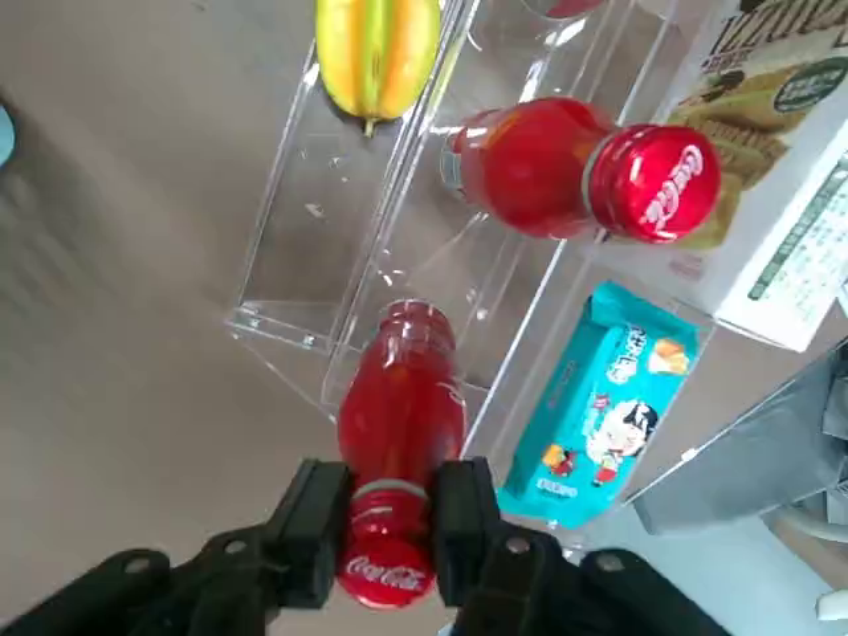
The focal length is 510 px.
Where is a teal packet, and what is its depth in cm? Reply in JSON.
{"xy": [626, 363], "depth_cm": 22.1}
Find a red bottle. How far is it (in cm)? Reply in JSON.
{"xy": [546, 164], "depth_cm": 16.3}
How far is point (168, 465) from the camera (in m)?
0.41
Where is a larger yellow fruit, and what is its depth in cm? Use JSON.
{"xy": [375, 45], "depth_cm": 27.5}
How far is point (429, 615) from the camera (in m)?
0.50
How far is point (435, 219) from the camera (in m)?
0.38
